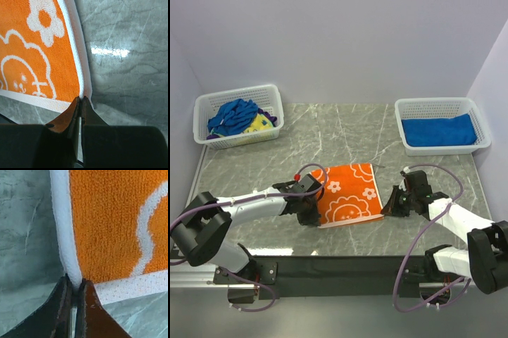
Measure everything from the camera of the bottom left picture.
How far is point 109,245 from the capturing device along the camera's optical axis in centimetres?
14.2

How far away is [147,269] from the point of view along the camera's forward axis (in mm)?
159

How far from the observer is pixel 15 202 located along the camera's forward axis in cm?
12.2

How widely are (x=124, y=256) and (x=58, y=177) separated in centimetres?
5.3

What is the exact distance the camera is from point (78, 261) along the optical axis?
0.469ft

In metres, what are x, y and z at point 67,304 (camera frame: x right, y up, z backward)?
(-0.006, -0.017, -0.111)

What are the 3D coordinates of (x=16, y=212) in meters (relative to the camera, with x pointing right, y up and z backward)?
(-0.026, 0.016, -0.125)

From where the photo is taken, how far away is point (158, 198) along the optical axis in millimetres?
134

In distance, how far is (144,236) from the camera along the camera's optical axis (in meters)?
0.14

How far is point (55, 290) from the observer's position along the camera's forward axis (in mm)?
126

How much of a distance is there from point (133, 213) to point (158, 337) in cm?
12.0

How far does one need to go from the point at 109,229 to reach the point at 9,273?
4.9 centimetres

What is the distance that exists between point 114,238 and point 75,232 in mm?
18

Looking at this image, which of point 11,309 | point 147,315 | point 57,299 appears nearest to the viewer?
point 57,299

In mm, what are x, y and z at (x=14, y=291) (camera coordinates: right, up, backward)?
(-33, -18, -153)

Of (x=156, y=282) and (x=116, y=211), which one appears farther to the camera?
(x=156, y=282)

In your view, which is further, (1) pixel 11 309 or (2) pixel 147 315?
(2) pixel 147 315

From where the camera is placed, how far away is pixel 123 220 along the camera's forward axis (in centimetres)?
13.5

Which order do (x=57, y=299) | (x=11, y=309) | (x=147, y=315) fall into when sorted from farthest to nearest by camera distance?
1. (x=147, y=315)
2. (x=11, y=309)
3. (x=57, y=299)

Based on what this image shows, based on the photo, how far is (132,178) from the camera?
0.406 ft

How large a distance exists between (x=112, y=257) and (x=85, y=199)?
34 millimetres

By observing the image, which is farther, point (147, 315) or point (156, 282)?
point (147, 315)

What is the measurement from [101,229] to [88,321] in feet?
0.17
